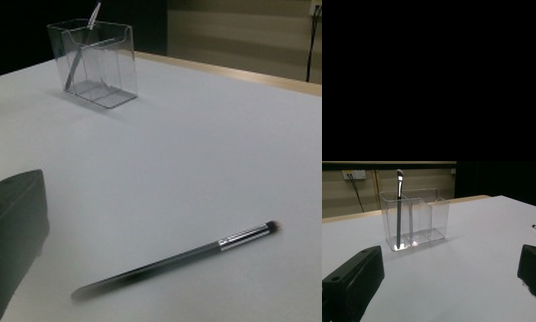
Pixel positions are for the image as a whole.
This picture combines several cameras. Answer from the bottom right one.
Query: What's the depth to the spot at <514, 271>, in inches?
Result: About 9.9 in
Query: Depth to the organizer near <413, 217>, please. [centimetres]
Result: About 27.3 cm
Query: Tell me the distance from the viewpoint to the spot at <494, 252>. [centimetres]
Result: About 30.0 cm
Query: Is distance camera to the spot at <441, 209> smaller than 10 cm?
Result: No
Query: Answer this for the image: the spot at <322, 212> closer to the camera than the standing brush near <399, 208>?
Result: No
